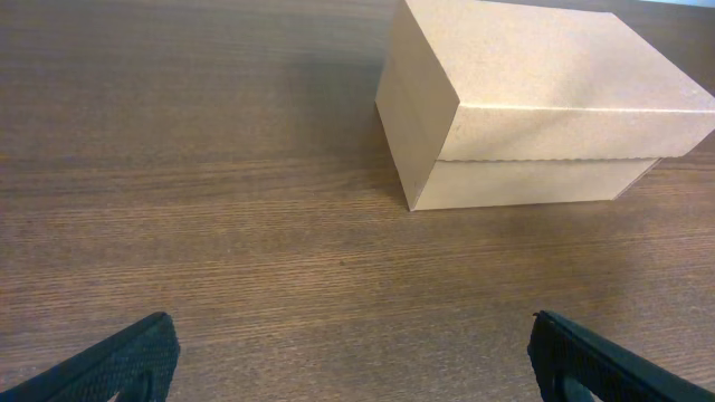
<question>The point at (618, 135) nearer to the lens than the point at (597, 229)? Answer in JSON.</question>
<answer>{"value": true}</answer>
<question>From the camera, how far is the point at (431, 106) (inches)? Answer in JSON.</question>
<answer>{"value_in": 8.8}</answer>
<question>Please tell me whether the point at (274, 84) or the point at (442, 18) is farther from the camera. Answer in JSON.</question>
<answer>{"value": "point at (274, 84)"}</answer>
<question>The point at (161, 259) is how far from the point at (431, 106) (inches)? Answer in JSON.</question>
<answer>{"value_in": 7.5}</answer>
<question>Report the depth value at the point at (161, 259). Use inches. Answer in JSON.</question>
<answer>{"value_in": 8.6}</answer>
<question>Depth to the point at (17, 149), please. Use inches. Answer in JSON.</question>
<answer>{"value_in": 9.8}</answer>
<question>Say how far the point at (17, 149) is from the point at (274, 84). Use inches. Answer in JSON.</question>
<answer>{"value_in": 7.7}</answer>
